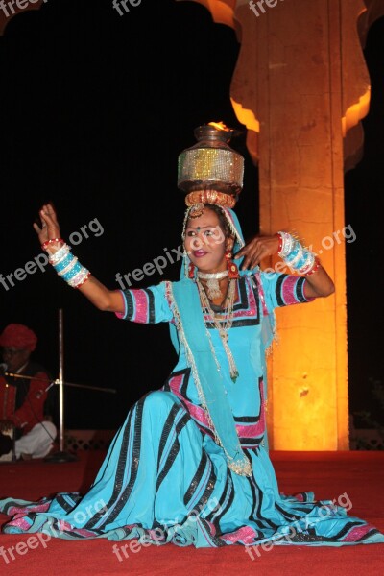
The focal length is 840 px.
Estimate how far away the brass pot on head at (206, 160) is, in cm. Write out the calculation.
Endpoints: (210, 123), (210, 191)
Actual span ≈ 26.1 cm
Apparent span = 191 - 123 = 68 px
Distance = focal length · actual span / apparent span = 840 · 26.1 / 68 = 322.4 cm
